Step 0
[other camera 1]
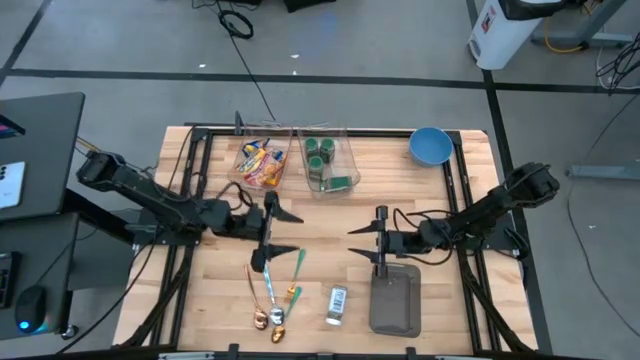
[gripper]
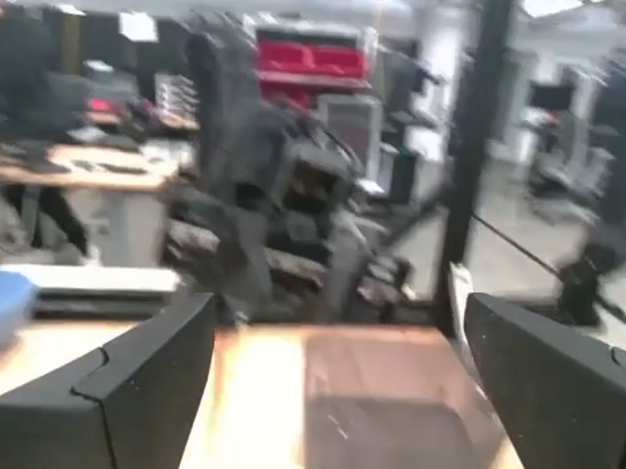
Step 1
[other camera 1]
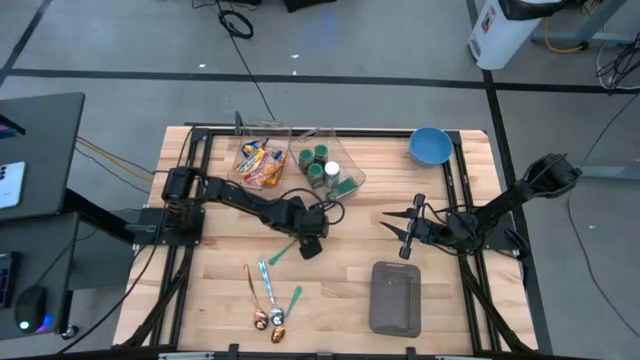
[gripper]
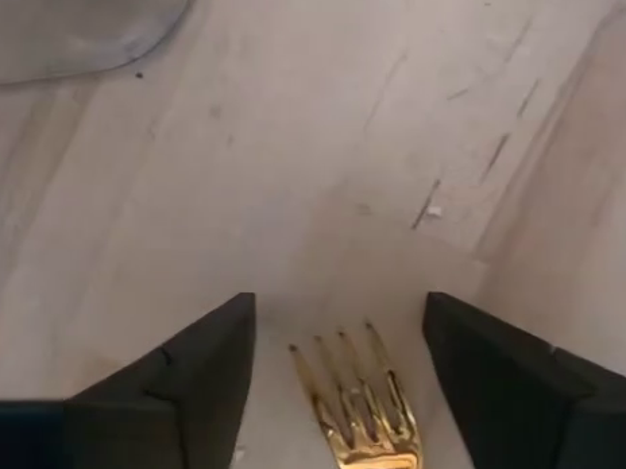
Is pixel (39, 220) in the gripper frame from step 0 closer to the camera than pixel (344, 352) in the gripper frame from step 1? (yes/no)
No
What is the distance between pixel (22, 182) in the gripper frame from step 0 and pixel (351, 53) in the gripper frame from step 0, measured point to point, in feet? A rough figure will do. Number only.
9
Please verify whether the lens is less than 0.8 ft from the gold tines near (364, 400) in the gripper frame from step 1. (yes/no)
Yes
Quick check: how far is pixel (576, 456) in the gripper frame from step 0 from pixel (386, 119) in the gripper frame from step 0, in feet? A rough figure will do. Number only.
12
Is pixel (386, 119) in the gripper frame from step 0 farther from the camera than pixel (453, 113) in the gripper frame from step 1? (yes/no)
Yes
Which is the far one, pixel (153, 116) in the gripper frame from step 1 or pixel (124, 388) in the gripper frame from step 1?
pixel (153, 116) in the gripper frame from step 1
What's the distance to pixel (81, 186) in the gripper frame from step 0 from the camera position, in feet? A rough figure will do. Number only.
5
